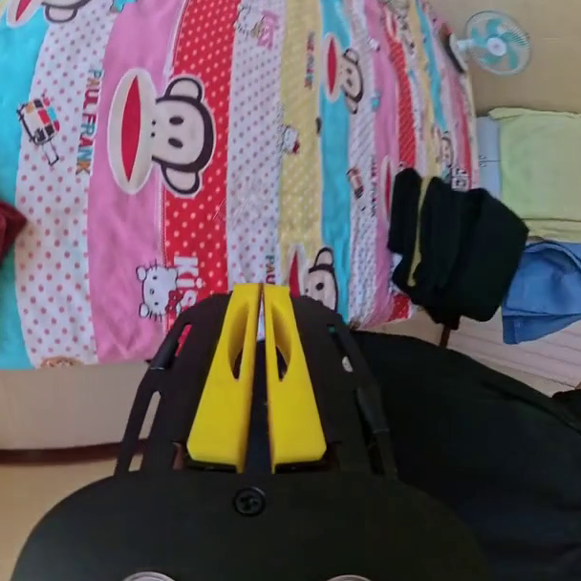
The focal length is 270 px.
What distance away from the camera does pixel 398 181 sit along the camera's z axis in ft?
2.31

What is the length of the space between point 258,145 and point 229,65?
160mm

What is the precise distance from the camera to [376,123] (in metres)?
0.64

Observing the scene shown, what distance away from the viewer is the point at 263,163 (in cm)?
44.6

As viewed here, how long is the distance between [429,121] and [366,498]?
1140 mm

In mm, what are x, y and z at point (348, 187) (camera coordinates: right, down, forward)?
(140, -240, 604)

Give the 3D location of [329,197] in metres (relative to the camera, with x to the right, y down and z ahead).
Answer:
(0.086, -0.201, 0.564)

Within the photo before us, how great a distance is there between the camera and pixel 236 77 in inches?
14.83

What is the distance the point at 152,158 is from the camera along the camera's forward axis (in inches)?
13.14

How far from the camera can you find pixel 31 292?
0.25 meters

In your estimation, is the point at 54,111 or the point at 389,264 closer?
the point at 54,111

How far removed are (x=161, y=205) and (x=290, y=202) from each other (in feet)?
0.80

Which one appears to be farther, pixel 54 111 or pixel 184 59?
pixel 184 59

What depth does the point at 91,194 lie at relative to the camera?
11.47 inches

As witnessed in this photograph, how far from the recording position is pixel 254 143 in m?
0.43

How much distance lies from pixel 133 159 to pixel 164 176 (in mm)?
55

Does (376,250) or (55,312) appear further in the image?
(376,250)

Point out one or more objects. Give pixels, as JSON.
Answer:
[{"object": "fan", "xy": [497, 41]}, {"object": "bed", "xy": [201, 15]}, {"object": "light blue jeans", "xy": [573, 288]}]
